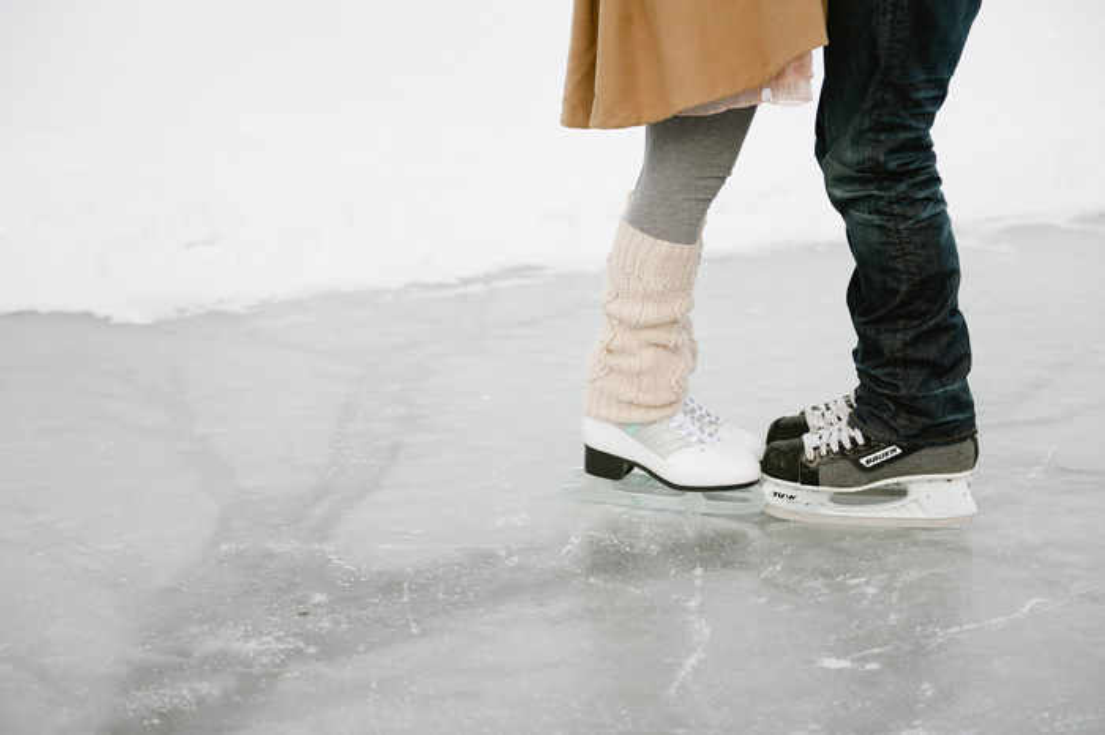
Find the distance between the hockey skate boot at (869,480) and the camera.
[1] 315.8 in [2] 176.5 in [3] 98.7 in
[3]
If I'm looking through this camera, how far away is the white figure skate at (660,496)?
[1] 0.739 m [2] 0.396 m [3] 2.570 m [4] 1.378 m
[3]
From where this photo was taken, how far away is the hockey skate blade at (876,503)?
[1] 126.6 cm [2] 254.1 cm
[2]
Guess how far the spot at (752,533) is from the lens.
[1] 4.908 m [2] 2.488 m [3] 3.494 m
[2]
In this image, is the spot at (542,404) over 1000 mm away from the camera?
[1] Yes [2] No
[1]
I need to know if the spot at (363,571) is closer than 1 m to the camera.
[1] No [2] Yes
[1]
